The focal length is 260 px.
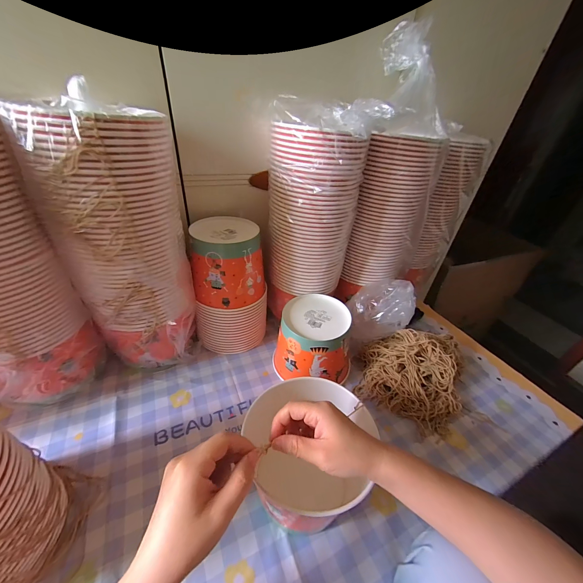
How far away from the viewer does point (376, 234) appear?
0.548 m

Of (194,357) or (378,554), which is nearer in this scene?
(378,554)

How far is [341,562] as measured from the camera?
328 mm

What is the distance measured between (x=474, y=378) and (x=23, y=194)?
847 mm

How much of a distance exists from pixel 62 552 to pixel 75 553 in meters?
0.015

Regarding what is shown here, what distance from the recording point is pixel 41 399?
43.2 centimetres

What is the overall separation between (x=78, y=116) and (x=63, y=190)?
3.18 inches

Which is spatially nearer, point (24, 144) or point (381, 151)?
point (24, 144)

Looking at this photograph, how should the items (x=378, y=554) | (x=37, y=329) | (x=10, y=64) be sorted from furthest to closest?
1. (x=10, y=64)
2. (x=37, y=329)
3. (x=378, y=554)

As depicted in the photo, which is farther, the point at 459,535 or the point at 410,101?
the point at 410,101

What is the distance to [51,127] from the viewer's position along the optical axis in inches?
10.43

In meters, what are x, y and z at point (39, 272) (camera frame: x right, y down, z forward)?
(-0.348, -0.026, 0.360)

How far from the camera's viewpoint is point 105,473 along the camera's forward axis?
1.250 feet

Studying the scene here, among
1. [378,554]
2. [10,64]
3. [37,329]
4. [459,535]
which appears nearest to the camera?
[459,535]

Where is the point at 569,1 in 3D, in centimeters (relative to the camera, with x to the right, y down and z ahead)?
(65.3, -68.1, 61.2)

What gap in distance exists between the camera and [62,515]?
337mm

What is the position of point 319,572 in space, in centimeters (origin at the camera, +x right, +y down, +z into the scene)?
(3.4, 34.3, 31.8)

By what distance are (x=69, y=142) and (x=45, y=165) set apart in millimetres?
36

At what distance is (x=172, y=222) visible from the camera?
39.0cm

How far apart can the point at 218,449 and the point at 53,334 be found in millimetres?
347

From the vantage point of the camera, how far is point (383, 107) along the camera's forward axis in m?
0.349

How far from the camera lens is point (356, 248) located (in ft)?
1.888

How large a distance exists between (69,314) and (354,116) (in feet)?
1.712
